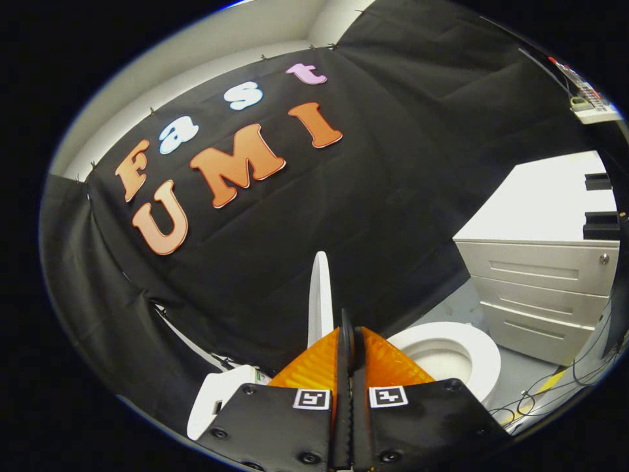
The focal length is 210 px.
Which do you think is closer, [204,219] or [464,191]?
[204,219]

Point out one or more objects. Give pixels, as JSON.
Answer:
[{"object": "white toilet lid", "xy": [320, 295]}, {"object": "white seat ring", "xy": [481, 357]}, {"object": "white tank", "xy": [216, 396]}, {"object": "white drawer cabinet", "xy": [540, 275]}, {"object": "small shelf", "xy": [593, 111]}, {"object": "open bowl", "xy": [442, 360]}]

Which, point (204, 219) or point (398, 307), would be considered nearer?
point (204, 219)

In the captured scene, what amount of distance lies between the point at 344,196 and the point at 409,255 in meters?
0.443

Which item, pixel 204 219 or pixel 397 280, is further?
pixel 397 280

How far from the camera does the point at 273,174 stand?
2.813ft

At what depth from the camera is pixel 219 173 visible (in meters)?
0.821

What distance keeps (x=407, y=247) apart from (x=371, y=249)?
190 mm

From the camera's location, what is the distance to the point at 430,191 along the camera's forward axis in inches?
37.46

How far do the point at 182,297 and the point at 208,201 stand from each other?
0.533 m

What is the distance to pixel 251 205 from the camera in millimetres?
847

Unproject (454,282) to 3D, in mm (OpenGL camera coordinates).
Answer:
(776, -301, -992)

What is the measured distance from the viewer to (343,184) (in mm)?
897

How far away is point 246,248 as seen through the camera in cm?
84.9

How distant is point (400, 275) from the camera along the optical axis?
0.944m

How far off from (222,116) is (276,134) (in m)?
0.327

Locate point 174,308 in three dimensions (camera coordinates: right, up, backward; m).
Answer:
(-0.725, -0.394, -0.853)

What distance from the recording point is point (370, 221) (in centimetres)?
91.6
